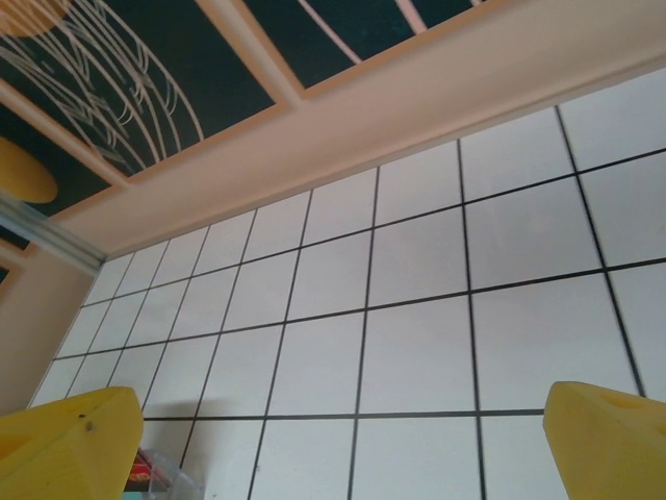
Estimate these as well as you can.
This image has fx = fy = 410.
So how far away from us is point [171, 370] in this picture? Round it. 20 in.
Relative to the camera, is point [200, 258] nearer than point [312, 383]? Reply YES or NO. NO.
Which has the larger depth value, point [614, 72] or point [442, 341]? Point [614, 72].
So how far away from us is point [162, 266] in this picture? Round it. 26 in.
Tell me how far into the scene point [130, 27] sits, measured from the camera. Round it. 18 in.
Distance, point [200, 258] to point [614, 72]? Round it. 22 in.
